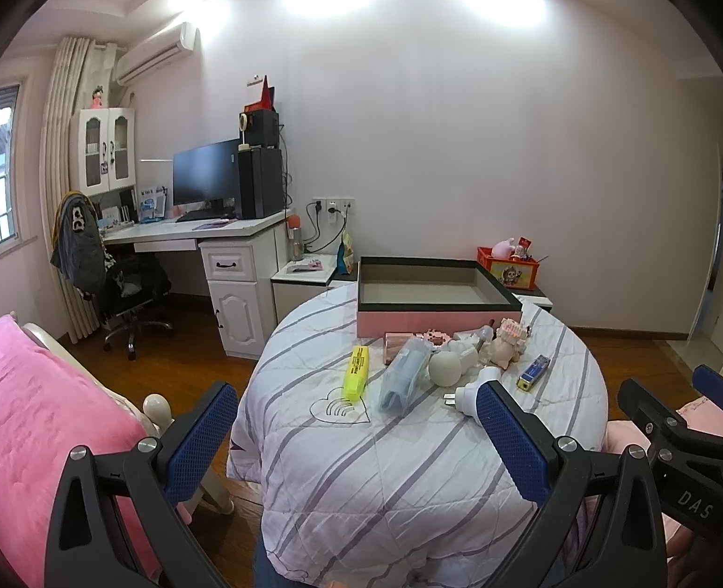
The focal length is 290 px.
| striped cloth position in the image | <408, 460> |
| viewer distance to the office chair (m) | 1.30 |
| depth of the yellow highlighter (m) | 0.35 |
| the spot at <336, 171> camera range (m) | 1.54 |
